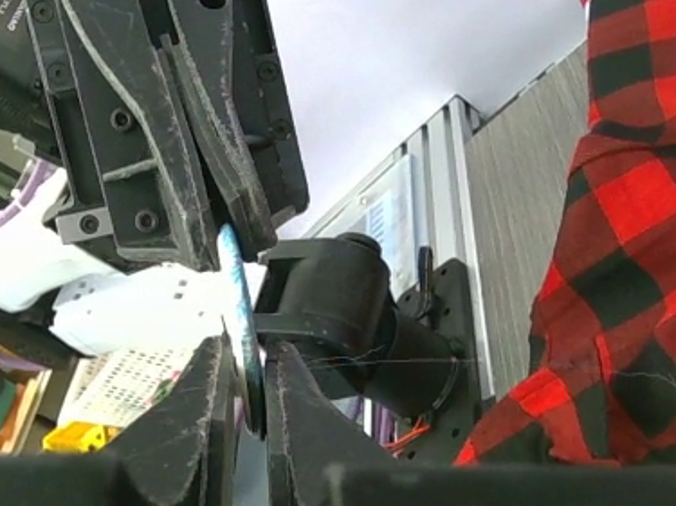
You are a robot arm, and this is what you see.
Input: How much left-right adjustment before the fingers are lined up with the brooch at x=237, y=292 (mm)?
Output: left 3mm
